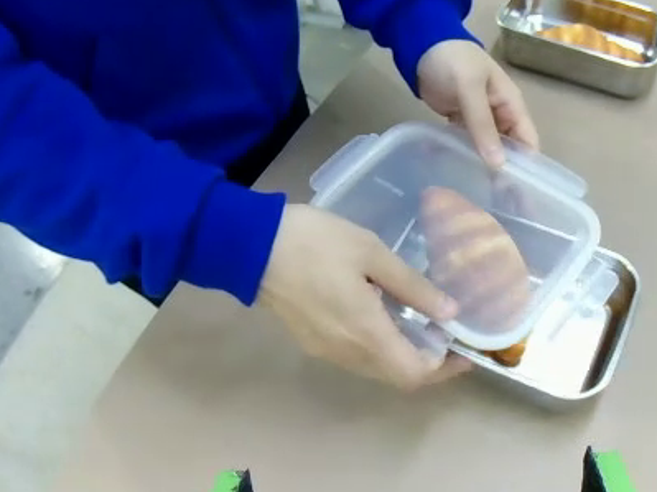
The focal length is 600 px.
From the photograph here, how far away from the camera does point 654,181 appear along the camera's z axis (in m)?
0.516

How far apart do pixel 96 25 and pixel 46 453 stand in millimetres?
1430

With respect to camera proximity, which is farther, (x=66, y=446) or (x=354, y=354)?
(x=66, y=446)

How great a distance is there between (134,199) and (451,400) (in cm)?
26.8

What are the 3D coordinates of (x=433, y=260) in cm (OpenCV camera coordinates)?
(7.4, 1.0, 41.9)

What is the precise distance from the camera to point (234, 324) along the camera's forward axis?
19.95 inches

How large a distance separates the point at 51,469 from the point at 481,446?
56.66 inches

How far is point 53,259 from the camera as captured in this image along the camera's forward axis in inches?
73.71

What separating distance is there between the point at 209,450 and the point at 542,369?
267 mm

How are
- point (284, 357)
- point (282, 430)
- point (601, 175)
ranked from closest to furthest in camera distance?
point (282, 430), point (284, 357), point (601, 175)

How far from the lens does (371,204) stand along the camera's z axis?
454mm

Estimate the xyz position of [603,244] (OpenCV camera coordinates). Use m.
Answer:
(0.240, -0.005, 0.487)

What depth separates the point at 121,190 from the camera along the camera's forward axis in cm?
36.0

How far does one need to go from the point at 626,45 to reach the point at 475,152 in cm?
33.5

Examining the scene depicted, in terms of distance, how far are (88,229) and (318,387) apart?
0.698 ft

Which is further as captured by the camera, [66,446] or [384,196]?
[66,446]

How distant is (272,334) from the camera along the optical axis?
494 mm

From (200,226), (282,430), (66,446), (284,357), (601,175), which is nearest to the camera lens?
(200,226)

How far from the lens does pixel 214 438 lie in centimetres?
44.9

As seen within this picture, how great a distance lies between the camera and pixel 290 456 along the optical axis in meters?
0.430

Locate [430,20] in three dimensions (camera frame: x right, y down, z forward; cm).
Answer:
(8.0, -18.7, 46.6)

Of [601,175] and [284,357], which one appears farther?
[601,175]

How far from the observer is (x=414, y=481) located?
1.319 feet
